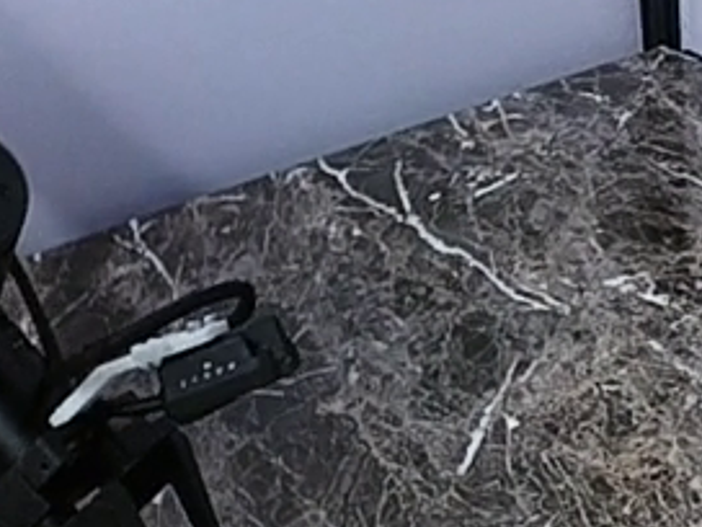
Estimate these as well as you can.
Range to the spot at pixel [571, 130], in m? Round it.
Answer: 0.69
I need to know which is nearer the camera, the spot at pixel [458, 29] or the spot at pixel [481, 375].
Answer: spot at pixel [481, 375]
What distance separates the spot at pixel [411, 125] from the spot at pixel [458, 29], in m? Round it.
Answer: 0.10
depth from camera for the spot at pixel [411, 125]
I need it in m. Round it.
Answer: 0.80
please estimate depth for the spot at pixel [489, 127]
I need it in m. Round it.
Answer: 0.71
